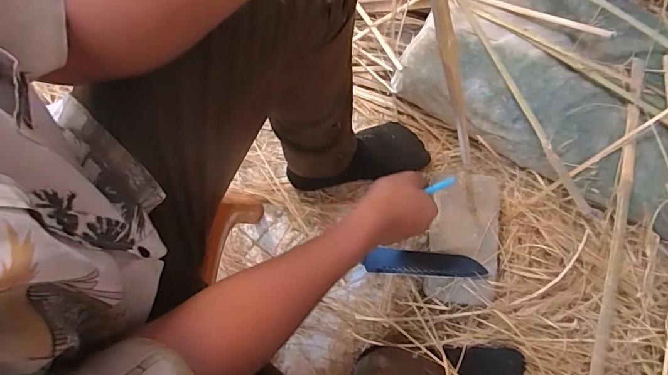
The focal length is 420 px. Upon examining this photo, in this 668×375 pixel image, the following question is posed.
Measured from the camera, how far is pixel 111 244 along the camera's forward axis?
0.293 m

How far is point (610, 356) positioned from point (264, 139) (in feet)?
2.104

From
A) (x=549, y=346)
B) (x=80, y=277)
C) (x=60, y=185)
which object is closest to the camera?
(x=80, y=277)

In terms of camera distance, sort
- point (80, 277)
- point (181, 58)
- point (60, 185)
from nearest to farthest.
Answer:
point (80, 277) < point (60, 185) < point (181, 58)

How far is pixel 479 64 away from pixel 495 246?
0.938 ft

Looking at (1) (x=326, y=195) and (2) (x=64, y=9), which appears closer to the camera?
(2) (x=64, y=9)

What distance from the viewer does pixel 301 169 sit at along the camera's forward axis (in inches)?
26.00

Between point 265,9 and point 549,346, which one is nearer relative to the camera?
point 265,9

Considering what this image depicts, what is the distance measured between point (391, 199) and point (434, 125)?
0.349m

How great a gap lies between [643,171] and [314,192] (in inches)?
20.25

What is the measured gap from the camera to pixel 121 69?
0.319m

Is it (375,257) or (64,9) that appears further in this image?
(375,257)

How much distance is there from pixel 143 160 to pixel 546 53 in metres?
0.619

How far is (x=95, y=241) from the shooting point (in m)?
0.284

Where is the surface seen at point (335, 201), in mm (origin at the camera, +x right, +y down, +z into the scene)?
(3, 25, 729)

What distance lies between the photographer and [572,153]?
655 millimetres

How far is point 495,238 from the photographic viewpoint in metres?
0.669

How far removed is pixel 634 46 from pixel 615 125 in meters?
0.148

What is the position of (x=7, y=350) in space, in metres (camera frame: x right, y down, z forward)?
(-0.144, 0.072, 0.184)

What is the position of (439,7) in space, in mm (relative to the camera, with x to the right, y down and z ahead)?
(61, -103, 239)

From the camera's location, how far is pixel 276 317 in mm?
350

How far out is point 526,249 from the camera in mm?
683

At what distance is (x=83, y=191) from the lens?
27.2cm
